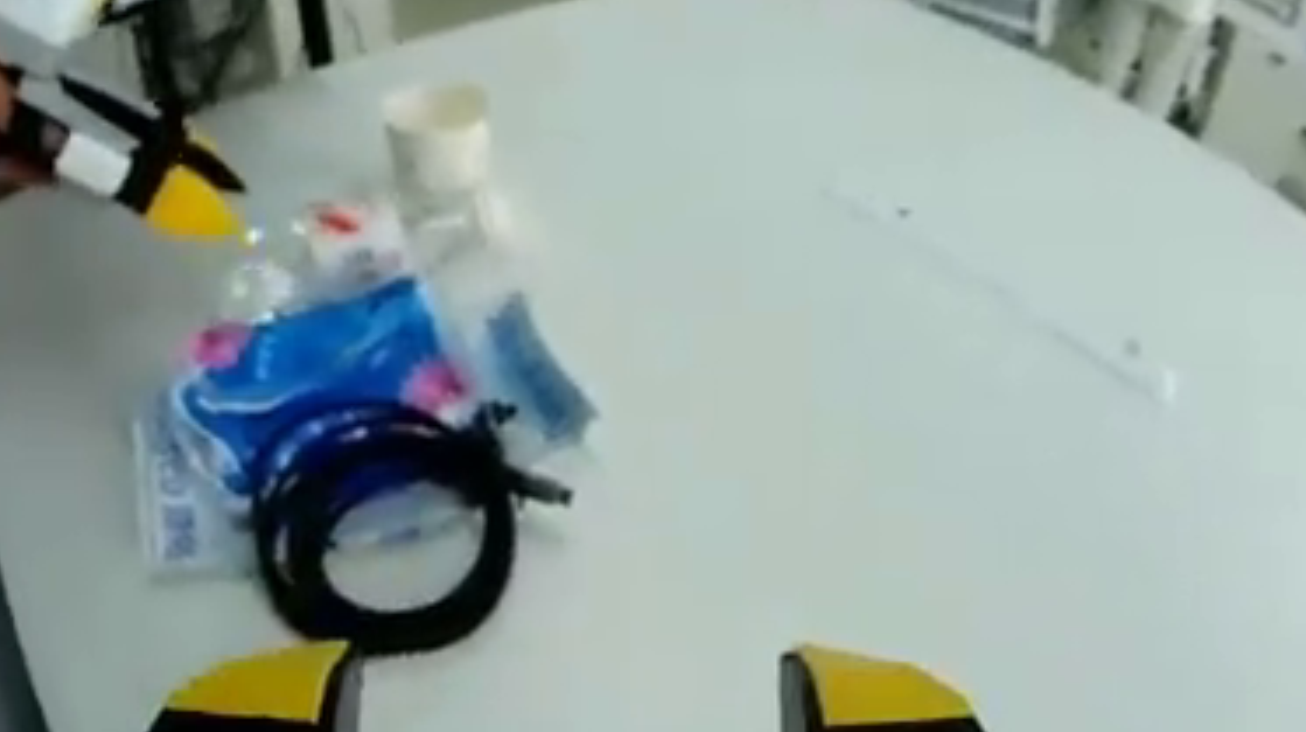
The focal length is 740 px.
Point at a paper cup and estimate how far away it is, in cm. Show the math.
Pixel: (442, 148)
Edges: (390, 148), (487, 139)
Apparent size = √((487 − 390)² + (148 − 139)²) = 97 px
Actual size ≈ 5.7 cm
Distance from the camera = focal length × actual size / apparent size = 740 × 5.7 / 97 = 43.5 cm
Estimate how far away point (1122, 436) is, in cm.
33.1
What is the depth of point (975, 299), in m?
0.425
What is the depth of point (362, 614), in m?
0.260
